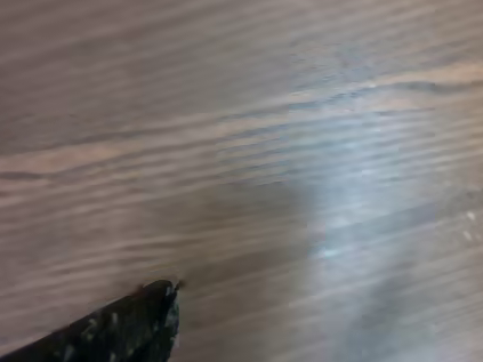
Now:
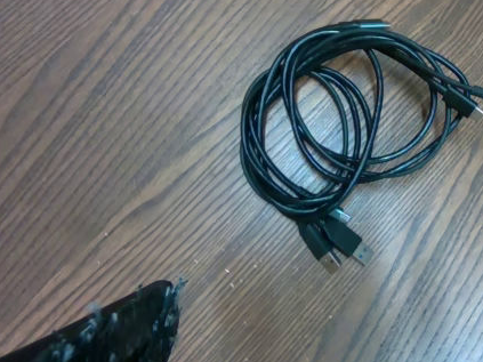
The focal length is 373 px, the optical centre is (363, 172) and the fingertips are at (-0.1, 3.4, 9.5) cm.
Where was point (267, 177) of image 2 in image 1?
out of view
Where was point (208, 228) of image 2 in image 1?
[477, 155]
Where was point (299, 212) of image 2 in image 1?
out of view
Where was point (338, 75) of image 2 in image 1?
out of view
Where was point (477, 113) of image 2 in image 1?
out of view
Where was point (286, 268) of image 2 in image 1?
out of view
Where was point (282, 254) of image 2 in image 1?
out of view
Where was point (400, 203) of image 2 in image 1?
out of view
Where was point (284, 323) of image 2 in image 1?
out of view
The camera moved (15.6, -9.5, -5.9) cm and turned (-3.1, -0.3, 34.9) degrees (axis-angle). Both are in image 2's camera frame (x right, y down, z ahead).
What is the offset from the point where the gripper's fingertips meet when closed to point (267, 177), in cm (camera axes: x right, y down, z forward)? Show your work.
In image 1: out of view, so can't triangulate
Estimated depth ≈ 26.2 cm
Right of the camera = (x - centre x) · depth / focal length = (267 - 363) · 26.2 / 373 = -6.7 cm
Down from the camera = (y - centre y) · depth / focal length = (177 - 172) · 26.2 / 373 = 0.4 cm
From the fingertips = (right, down, depth) - fingertips = (-6.7, 0.4, 26.2) - (-0.1, 3.4, 9.5) = (-6.6, -3.0, 16.7) cm
Between the fingers? no
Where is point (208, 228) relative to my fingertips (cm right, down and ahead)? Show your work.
In image 1: (477, 155)
Lens distortion: small
With the camera's turn undone = (477, 155) rotated by (3.1, 0.3, -34.9) degrees = (443, 72)
Parallax in x = 443 - 208 = 235 px
Pixels from centre = 443 - 363 = 80 px
Depth = (focal length · move right - pixels from centre · move ahead) / parallax = (373 · 15.6 - 80 · (-5.9)) / 235 = (5818.8 - (-472)) / 235 = 6290.8 / 235 = 26.8 cm
Right of the camera = (x - centre x) · depth / focal length = (208 - 363) · 26.8 / 373 = -11.1 cm
Down from the camera = (y - centre y) · depth / focal length = (228 - 172) · 26.8 / 373 = 4.0 cm
From the fingertips = (right, down, depth) - fingertips = (-11.1, 4.0, 26.8) - (-0.1, 3.4, 9.5) = (-11.0, 0.6, 17.3) cm
Between the fingers? no
